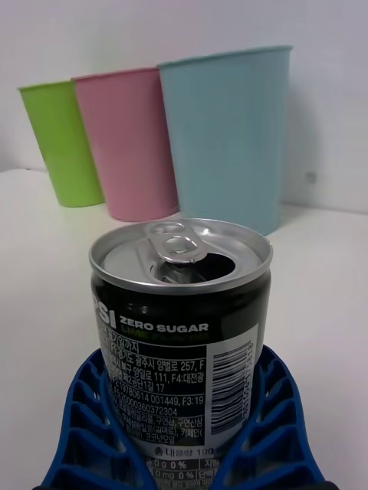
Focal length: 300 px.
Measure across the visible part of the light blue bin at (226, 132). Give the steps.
True size ≈ 14.3 cm
Edge pixels: (173, 153), (283, 138)
Size in the image = √((283 − 173)² + (153 − 138)²) = 111 px
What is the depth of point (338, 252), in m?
0.367
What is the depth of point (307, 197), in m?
0.488
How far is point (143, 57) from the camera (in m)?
0.539
